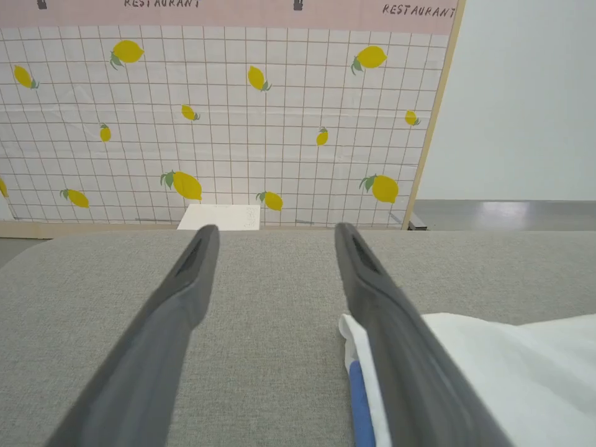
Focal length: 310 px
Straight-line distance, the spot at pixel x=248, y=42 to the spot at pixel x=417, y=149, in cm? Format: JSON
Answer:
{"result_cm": 54.4}
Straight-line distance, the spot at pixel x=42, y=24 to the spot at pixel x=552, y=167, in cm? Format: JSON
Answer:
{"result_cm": 164.4}
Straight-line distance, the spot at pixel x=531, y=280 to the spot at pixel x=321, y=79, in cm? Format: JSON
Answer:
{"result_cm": 63.0}
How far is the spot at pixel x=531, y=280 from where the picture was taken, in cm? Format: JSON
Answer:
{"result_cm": 35.4}
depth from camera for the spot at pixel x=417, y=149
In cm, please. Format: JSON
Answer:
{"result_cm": 89.6}
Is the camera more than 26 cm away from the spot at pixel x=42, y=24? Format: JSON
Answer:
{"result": true}
